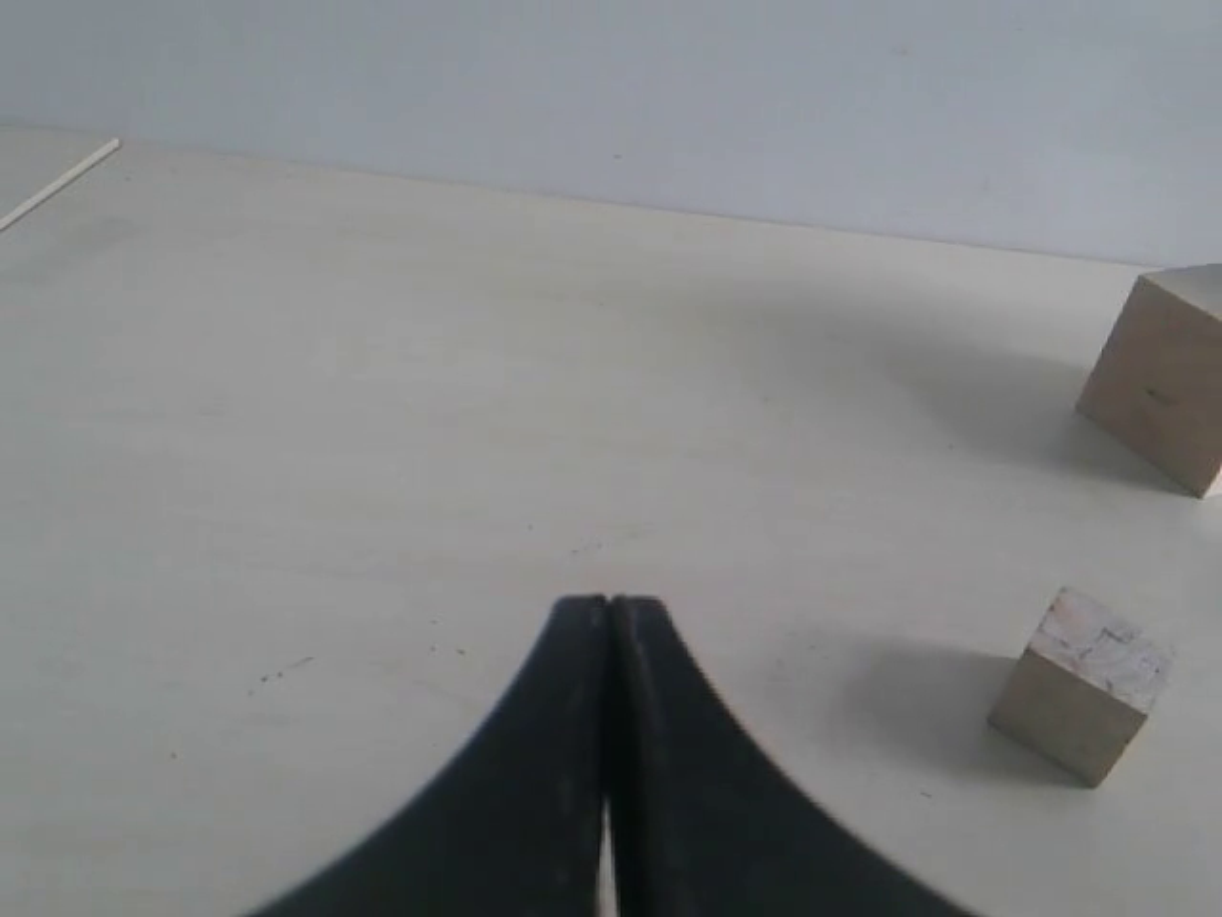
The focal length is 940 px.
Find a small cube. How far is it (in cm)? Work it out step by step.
Position in the image: (1083, 686)
Endpoints: (1042, 754), (1123, 622)
Apparent size = √((1123 − 1042)² + (754 − 622)²) = 155 px
True size ≈ 5.2 cm
Depth = focal length × true size ÷ apparent size = 940 × 5.2 ÷ 155 = 31.5 cm
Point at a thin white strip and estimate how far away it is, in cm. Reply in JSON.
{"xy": [96, 157], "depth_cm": 62.9}
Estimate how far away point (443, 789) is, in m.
0.07
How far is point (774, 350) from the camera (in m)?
0.52
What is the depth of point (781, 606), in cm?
36.3
